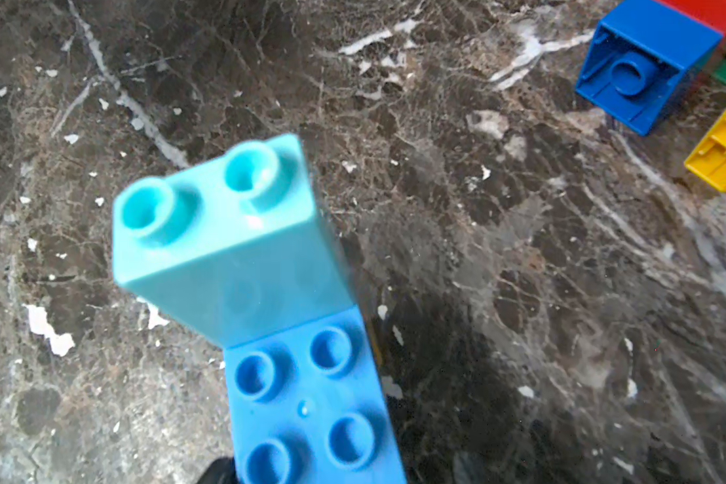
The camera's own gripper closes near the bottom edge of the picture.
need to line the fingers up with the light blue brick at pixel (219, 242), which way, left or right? left
